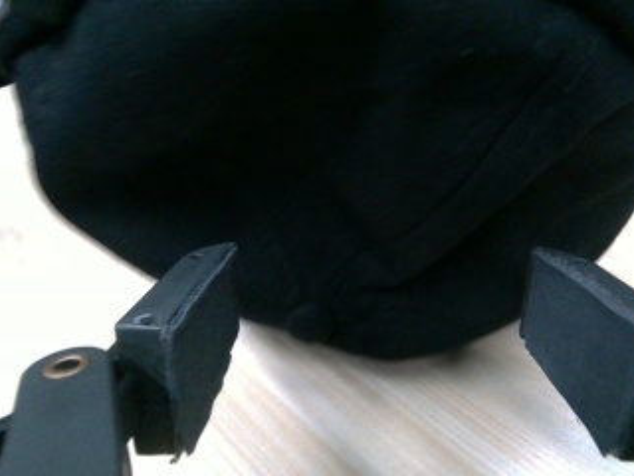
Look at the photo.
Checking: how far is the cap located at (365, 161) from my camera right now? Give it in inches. 5 in
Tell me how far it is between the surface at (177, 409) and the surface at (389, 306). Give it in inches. 3 in
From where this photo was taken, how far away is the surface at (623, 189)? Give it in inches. 5 in
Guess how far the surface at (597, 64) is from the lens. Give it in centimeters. 10 cm
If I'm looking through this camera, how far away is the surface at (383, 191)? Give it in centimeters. 12 cm
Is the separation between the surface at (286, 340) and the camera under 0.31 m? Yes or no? yes
